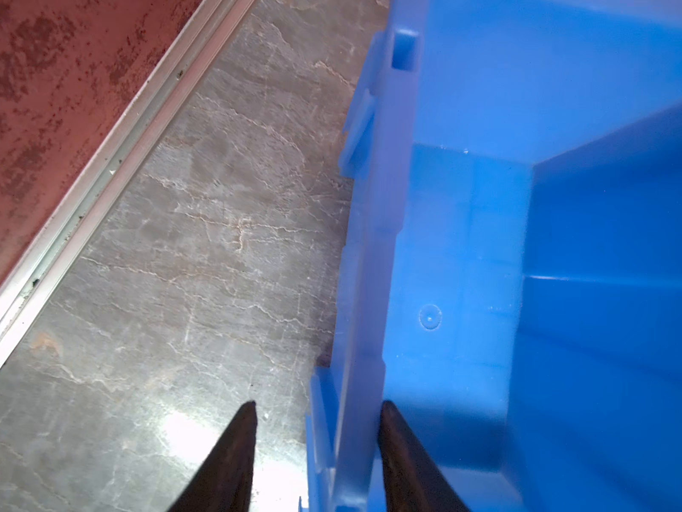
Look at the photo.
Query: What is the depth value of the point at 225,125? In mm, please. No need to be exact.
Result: 191
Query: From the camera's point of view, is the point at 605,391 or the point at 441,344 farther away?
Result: point at 441,344
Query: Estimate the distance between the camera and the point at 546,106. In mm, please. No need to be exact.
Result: 153
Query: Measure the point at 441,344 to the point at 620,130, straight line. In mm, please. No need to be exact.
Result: 148
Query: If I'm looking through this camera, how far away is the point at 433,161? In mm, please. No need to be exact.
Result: 210
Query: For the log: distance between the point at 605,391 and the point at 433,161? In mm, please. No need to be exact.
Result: 152
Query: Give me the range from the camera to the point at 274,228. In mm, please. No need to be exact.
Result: 194
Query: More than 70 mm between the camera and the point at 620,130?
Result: Yes
